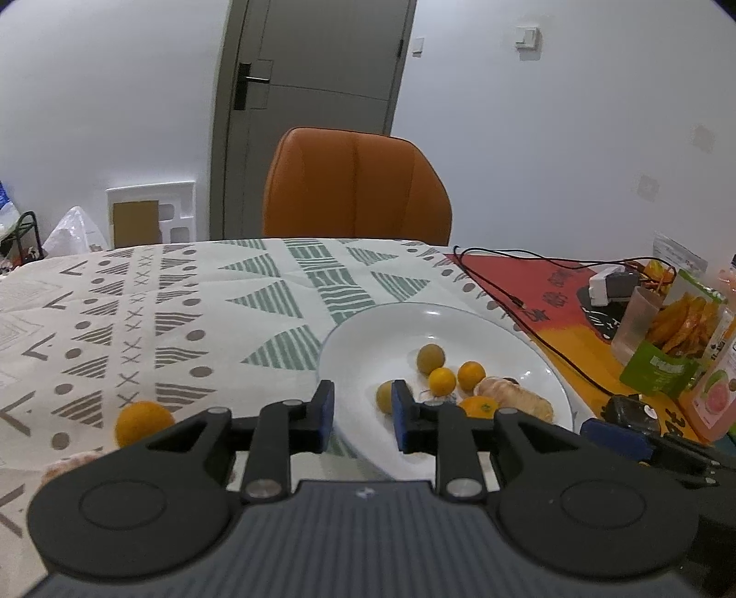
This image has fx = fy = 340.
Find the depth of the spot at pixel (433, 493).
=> 0.058 metres
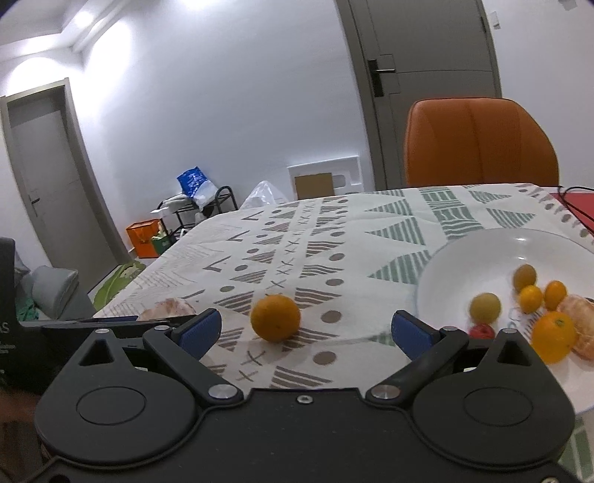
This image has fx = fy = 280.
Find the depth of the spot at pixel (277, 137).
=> 1.715 metres
